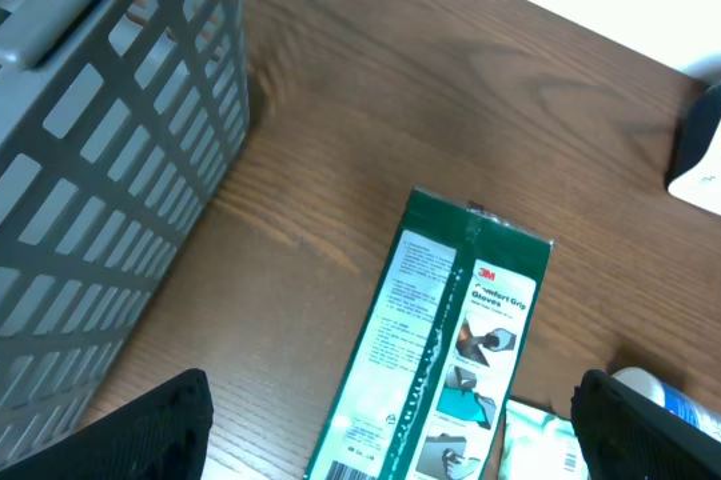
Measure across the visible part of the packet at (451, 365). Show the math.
Physical size ≈ 13.4 cm
Edges: (361, 331), (509, 387)
Size in the image = sqrt((509 - 361)^2 + (387 - 331)^2) = 158 px
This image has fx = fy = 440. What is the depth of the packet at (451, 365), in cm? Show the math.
Distance from the camera = focal length * physical size / size in the image = 440 * 13.4 / 158 = 37.3 cm
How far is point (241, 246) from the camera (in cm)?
37.1
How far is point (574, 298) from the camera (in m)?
0.407
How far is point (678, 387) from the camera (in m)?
0.403
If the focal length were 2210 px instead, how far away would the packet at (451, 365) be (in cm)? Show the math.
Distance from the camera = focal length * physical size / size in the image = 2210 * 13.4 / 158 = 187.4 cm
